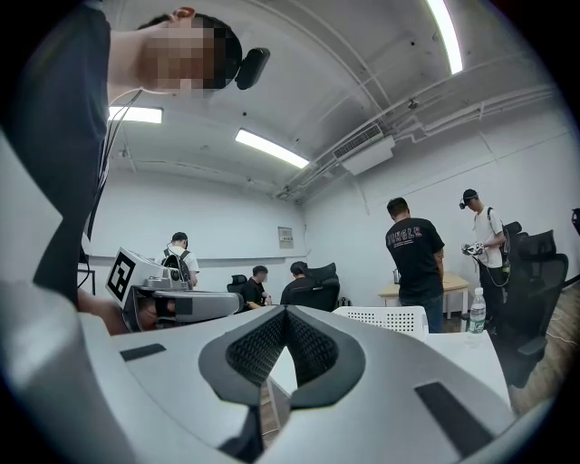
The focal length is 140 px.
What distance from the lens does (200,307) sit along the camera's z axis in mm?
124

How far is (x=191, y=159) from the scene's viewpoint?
6.420ft

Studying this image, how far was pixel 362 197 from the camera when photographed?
2.614 meters

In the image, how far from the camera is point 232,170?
7.923 ft

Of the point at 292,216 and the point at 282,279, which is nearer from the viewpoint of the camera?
the point at 282,279

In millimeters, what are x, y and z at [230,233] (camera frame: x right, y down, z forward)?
(-1139, -90, 2626)

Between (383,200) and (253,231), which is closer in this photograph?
(383,200)

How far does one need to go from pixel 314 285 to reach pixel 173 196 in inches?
109.16

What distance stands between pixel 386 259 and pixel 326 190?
2.142 metres

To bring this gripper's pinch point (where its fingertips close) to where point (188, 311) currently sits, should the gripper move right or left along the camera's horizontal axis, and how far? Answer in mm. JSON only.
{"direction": "left", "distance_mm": 98}

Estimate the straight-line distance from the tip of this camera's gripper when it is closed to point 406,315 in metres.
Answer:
0.575

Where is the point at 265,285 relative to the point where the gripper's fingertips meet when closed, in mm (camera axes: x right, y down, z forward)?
(-464, 994, 2775)

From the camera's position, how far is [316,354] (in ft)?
0.232

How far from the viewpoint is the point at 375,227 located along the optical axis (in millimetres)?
2405

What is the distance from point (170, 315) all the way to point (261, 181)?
2.942 metres

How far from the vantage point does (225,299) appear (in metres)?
0.139

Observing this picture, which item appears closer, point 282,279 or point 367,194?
point 367,194

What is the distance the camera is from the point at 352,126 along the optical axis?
1.975 m

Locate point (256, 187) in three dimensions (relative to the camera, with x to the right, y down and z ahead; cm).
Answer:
(-73.0, -120.5, 310.7)

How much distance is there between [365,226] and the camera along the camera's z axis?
8.415 feet

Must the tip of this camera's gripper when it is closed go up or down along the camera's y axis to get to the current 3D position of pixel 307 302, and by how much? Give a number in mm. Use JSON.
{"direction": "down", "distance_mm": 563}

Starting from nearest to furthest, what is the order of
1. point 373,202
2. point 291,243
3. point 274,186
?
point 373,202 < point 274,186 < point 291,243

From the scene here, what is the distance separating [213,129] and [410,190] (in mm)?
3436

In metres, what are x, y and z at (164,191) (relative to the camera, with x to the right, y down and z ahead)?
(-2.255, -0.848, 1.946)

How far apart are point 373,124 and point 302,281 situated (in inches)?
96.83

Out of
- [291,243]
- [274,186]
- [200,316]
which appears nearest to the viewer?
[200,316]

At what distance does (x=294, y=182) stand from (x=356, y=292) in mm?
2912
